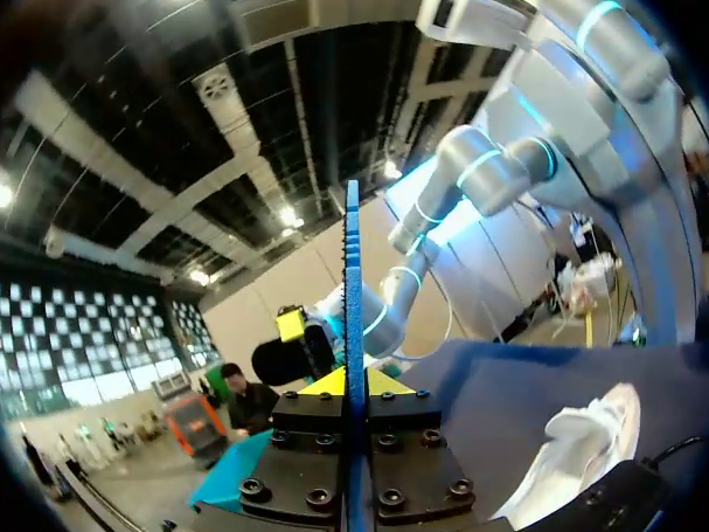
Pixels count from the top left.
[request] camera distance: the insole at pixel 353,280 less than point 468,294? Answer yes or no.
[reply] yes
